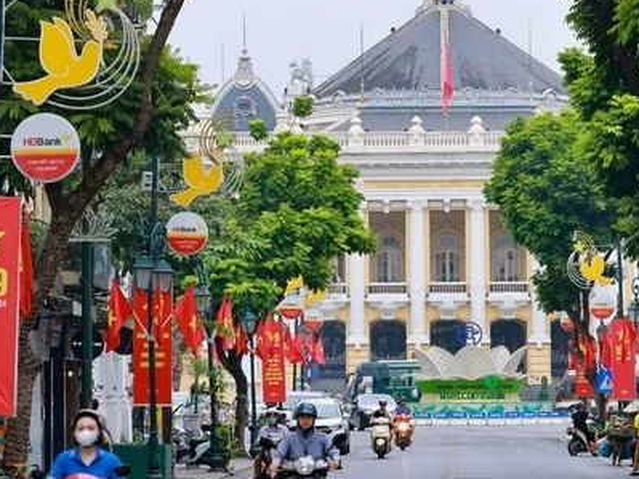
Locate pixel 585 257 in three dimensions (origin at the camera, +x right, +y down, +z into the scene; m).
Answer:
(8.42, 0.56, 70.25)

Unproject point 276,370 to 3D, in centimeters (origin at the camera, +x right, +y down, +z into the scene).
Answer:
(-124, 376, 6371)

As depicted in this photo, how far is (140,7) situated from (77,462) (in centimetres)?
1667

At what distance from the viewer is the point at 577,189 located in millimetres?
77213

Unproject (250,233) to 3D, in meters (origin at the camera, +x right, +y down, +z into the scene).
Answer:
(-2.07, -0.19, 66.90)

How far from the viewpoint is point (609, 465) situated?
5204 cm

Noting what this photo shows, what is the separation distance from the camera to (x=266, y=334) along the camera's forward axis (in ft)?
215

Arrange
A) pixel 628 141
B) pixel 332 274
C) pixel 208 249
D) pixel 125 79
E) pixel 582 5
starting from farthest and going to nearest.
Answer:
pixel 332 274, pixel 208 249, pixel 628 141, pixel 582 5, pixel 125 79

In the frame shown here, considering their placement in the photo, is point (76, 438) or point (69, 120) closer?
point (76, 438)

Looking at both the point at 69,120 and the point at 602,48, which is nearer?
the point at 69,120

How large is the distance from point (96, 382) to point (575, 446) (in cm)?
1368

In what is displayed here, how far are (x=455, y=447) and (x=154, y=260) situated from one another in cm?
2346

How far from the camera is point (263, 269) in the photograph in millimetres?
67435

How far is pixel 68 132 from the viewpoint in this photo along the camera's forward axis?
26298 mm

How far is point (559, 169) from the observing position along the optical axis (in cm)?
7705

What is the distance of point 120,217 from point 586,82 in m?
12.0

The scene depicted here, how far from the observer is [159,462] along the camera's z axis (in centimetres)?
4055

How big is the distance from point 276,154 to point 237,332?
33.0ft

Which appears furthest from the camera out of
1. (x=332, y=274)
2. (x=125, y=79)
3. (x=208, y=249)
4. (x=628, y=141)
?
(x=332, y=274)

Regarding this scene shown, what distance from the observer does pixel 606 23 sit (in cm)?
3324

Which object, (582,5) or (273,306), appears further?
(273,306)

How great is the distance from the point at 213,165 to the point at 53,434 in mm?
12370

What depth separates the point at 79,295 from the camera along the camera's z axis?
4851 cm
